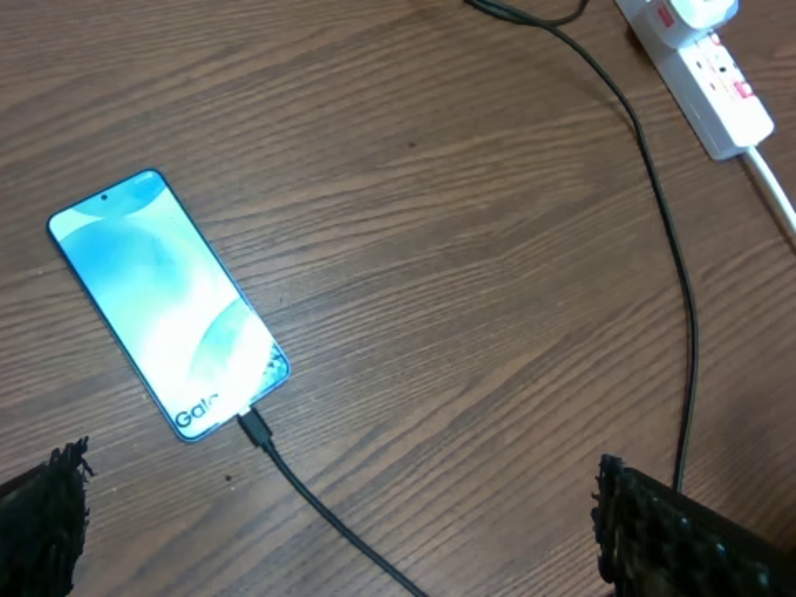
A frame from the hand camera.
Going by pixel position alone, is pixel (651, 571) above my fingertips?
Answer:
No.
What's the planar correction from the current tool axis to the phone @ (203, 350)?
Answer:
Go 8.4 centimetres left and 9.4 centimetres down.
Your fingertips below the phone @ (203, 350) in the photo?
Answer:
Yes.
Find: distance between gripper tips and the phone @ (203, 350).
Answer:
Estimated at 23.6 centimetres.
